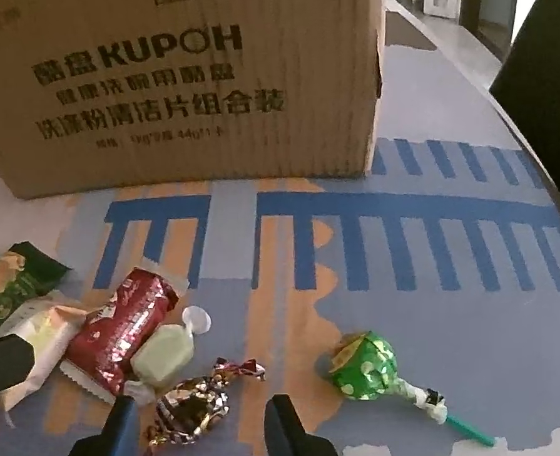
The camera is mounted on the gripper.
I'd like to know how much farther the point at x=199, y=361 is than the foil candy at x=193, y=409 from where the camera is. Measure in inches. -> 1.0 inches
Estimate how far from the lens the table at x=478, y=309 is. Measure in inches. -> 6.2 inches
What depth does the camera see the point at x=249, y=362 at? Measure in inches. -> 5.2 inches
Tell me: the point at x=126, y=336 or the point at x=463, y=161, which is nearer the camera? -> the point at x=126, y=336
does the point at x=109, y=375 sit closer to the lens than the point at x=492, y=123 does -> yes
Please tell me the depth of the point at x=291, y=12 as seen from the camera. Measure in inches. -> 5.6 inches
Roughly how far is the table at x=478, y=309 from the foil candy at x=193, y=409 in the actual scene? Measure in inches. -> 5.2 inches
